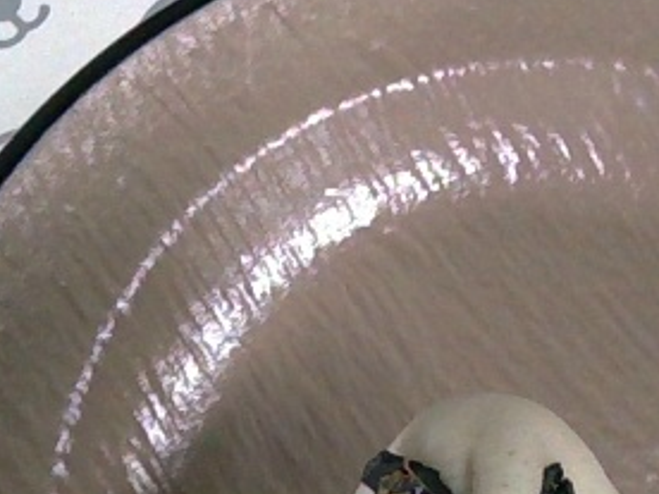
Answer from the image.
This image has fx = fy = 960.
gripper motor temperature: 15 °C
[request] Tell me the distance between the camera and the spot at pixel x=495, y=445. I need it in centimeters.
[reply] 8.9 centimeters
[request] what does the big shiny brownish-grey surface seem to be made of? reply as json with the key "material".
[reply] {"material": "looks like metal or a glossy coated surface, not certain"}
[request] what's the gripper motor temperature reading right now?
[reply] the gripper motor temperature reads 15 °c.
[request] depth of the plate at pixel x=586, y=163
I need it in centimeters.
[reply] 17.8 centimeters
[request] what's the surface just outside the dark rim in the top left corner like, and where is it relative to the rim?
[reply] a white surface with grey markings is next to the dark rim.
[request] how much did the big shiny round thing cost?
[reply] can't tell from the photo
